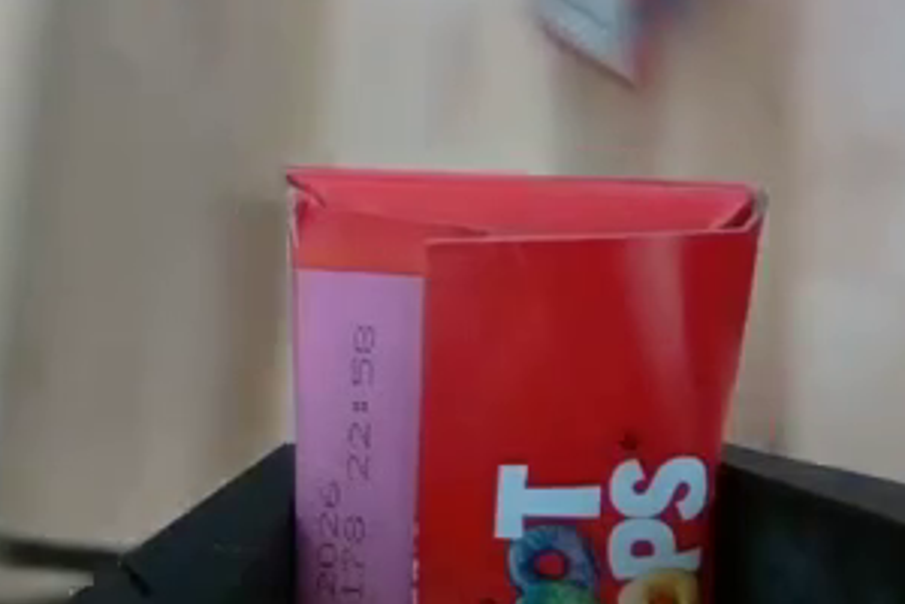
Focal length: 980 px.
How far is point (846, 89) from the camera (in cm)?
33.4
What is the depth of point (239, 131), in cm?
38.4
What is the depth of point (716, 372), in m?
0.084
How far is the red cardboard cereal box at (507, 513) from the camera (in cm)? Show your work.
True size ≈ 3.6 cm
Opposite edges: (298, 510), (711, 516)
Apparent size = √((711 − 298)² + (516 − 510)²) = 413 px
Depth = focal length × true size / apparent size = 980 × 3.6 / 413 = 8.5 cm
